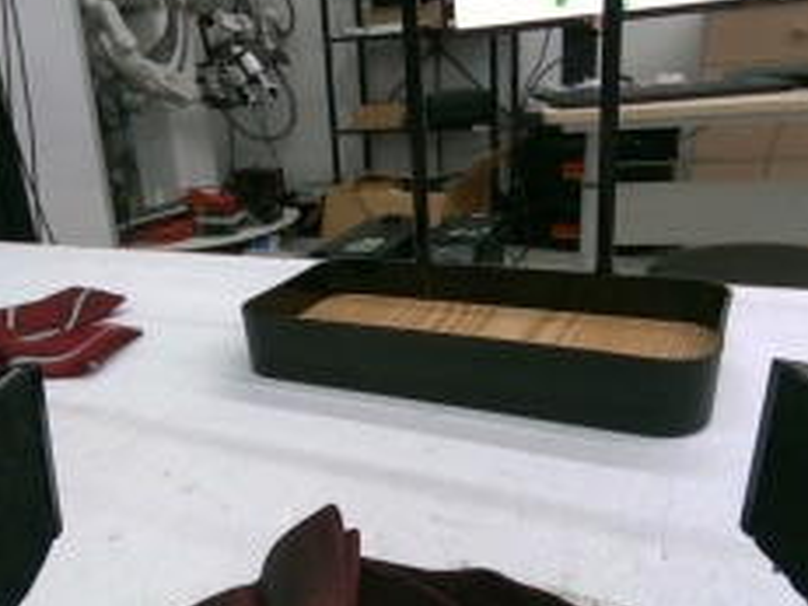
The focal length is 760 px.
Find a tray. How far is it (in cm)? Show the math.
Pixel: (456, 355)
Edge pixels: (245, 319), (719, 362)
Size in pixels = √((719 - 245)² + (362 - 319)²) = 476 px
True size ≈ 18.6 cm
Distance = focal length · true size / size in pixels = 760 · 18.6 / 476 = 29.7 cm
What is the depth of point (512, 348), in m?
0.279
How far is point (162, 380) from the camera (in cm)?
35.4
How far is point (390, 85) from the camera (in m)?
3.291
